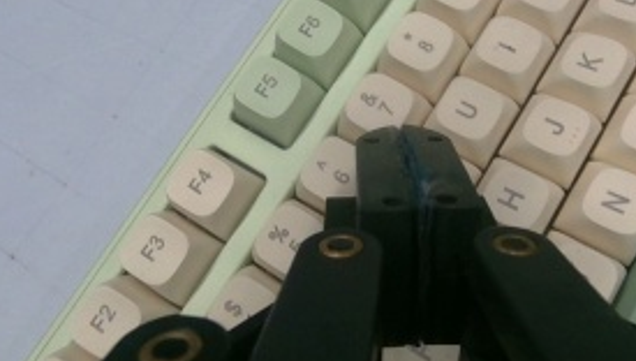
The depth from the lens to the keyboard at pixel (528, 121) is 11.0cm.
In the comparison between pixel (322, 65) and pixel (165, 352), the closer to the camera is pixel (165, 352).
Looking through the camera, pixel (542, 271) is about 6.6cm away.
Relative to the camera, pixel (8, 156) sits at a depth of 20.3cm.
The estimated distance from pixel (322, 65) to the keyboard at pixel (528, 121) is 5.2cm.
